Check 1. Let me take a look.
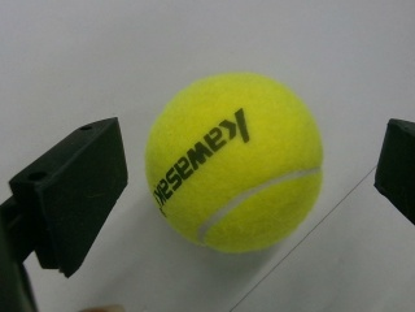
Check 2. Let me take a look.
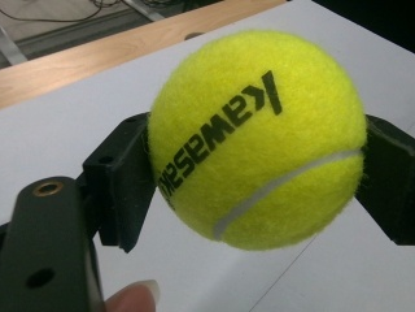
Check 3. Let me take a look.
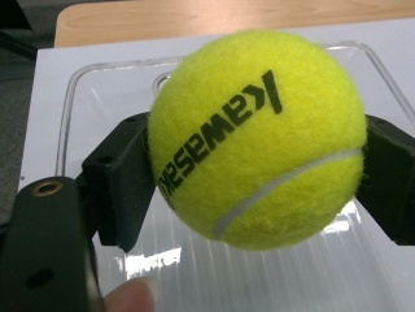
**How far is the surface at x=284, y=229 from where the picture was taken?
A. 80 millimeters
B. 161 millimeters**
A.

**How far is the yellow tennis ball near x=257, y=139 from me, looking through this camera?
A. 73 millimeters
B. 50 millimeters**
A.

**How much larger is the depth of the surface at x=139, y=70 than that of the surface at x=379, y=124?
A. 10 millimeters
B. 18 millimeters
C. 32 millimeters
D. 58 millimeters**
D.

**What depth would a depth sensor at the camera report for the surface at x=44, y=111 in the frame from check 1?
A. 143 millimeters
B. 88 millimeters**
A.

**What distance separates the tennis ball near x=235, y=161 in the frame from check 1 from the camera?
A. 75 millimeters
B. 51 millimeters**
A.

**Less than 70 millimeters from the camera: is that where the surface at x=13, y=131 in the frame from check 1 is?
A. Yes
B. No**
B.

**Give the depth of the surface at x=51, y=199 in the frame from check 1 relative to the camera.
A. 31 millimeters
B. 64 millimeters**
B.

